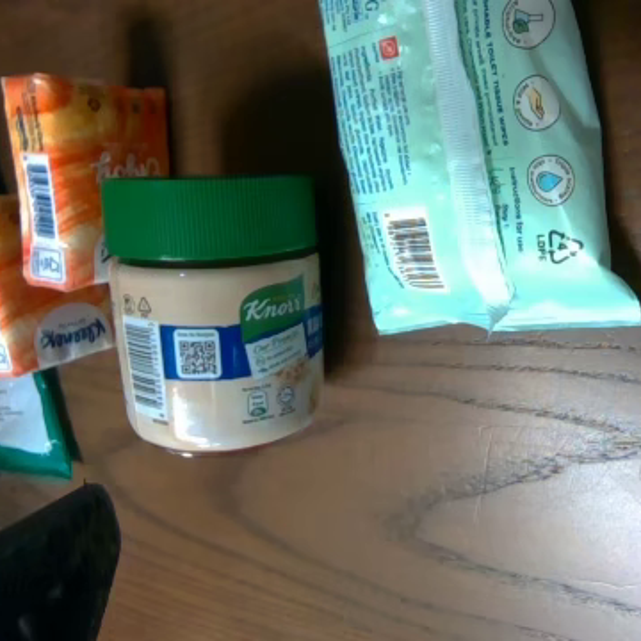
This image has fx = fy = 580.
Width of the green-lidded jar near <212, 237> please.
6.0 cm.
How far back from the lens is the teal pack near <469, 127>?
15.0 cm.
